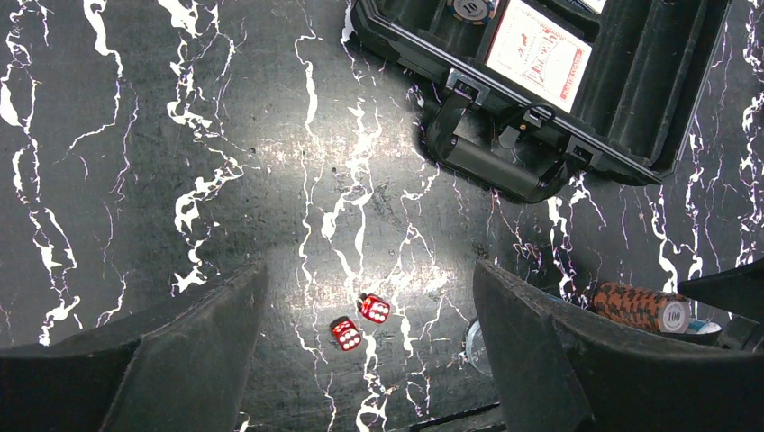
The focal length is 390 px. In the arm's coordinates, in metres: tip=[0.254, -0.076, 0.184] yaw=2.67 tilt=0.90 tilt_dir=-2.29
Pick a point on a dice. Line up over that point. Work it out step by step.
Dice: pixel (375, 308)
Where the gripper would land: (308, 238)
Gap right in the picture ~ 0.052 m
Gap up in the picture ~ -0.055 m
Picture right, in the arm's axes = (cos(yaw), sin(yaw)) = (cos(2.67), sin(2.67)) = (-0.891, 0.454)
Picture up, in the arm's axes = (-sin(yaw), cos(yaw)) = (-0.454, -0.891)
Move = gap right * picture right + gap up * picture up = 0.052 * (-0.891, 0.454) + (-0.055) * (-0.454, -0.891) = (-0.021, 0.073) m
Target = tip + move = (0.254, -0.076) + (-0.021, 0.073) = (0.233, -0.003) m
Distance to move = sqrt((-0.021)**2 + 0.073**2) = 0.076 m
Lined up to begin with (within 0.02 m)? 0.076 >= 0.02, so no
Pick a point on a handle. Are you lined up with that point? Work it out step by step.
Handle: pixel (465, 157)
Where the gripper would land: (308, 238)
Gap right in the picture ~ 0.127 m
Gap up in the picture ~ 0.068 m
Picture right, in the arm's axes = (cos(yaw), sin(yaw)) = (cos(2.67), sin(2.67)) = (-0.891, 0.454)
Picture up, in the arm's axes = (-sin(yaw), cos(yaw)) = (-0.454, -0.891)
Move = gap right * picture right + gap up * picture up = 0.127 * (-0.891, 0.454) + 0.068 * (-0.454, -0.891) = (-0.144, -0.003) m
Target = tip + move = (0.254, -0.076) + (-0.144, -0.003) = (0.110, -0.079) m
Distance to move = sqrt((-0.144)**2 + (-0.003)**2) = 0.144 m
Lined up (within 0.02 m)? 0.144 >= 0.02, so no
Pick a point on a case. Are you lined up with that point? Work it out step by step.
Case: pixel (650, 38)
Where the gripper would land: (308, 238)
Gap right in the picture ~ 0.341 m
Gap up in the picture ~ 0.199 m
Picture right, in the arm's axes = (cos(yaw), sin(yaw)) = (cos(2.67), sin(2.67)) = (-0.891, 0.454)
Picture up, in the arm's axes = (-sin(yaw), cos(yaw)) = (-0.454, -0.891)
Move = gap right * picture right + gap up * picture up = 0.341 * (-0.891, 0.454) + 0.199 * (-0.454, -0.891) = (-0.394, -0.022) m
Target = tip + move = (0.254, -0.076) + (-0.394, -0.022) = (-0.140, -0.098) m
Distance to move = sqrt((-0.394)**2 + (-0.022)**2) = 0.395 m
Lined up (within 0.02 m)? 0.395 >= 0.02, so no
